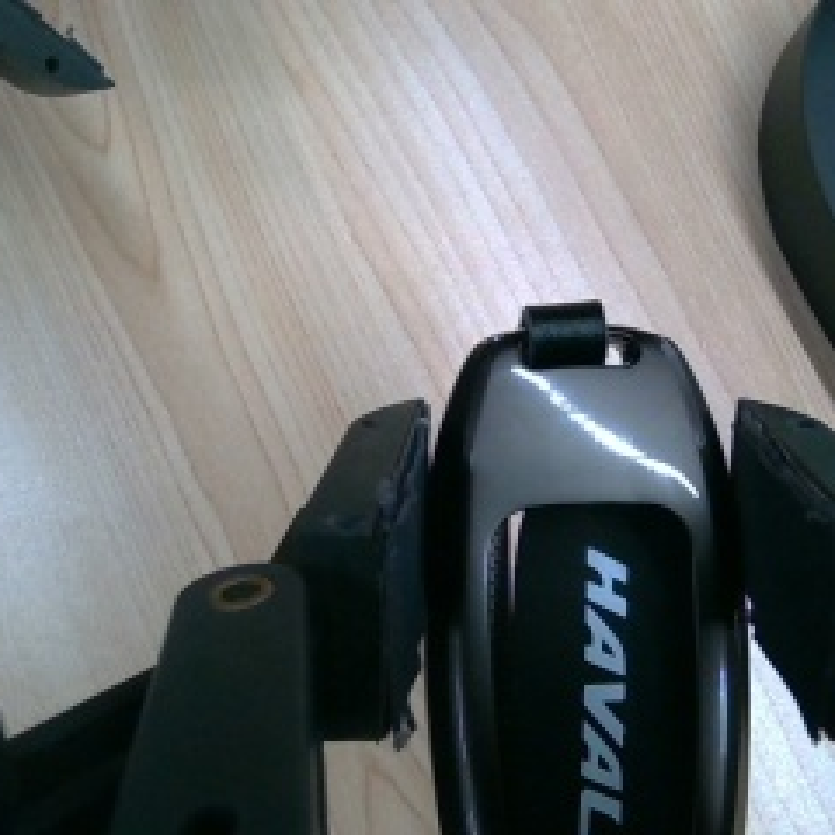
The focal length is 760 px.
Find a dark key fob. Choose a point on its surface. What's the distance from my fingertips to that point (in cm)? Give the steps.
Where the fingertips would meet: pixel (577, 461), depth ≈ 11.2 cm
Dark key fob: pixel (586, 676), depth ≈ 8.6 cm
Forward = object depth - fingertip depth = 8.6 - 11.2 = -2.6 cm
Right of the fingertips ≈ -0.1 cm
Down from the fingertips ≈ 2.3 cm
Distance = sqrt(forward^2 + right^2 + down^2) = sqrt((-2.6)^2 + (-0.1)^2 + 2.3^2) = 3.5 cm
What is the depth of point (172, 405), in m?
0.200
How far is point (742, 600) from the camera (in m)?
0.088
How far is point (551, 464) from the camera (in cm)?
7.9
